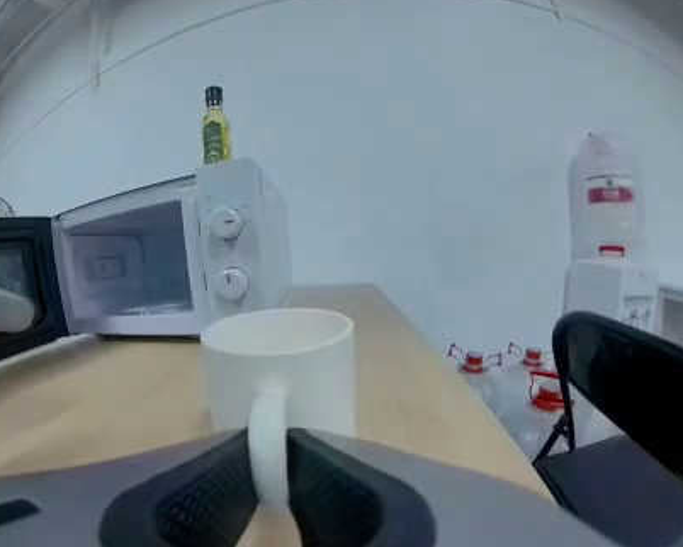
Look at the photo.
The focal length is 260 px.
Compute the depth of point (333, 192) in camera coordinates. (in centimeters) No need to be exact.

97

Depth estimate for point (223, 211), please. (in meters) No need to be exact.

0.27

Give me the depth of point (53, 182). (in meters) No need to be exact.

0.93

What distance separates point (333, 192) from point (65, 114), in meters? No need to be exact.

1.76

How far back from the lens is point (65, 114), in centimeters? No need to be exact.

89

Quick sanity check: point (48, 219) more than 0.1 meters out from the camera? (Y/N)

Y

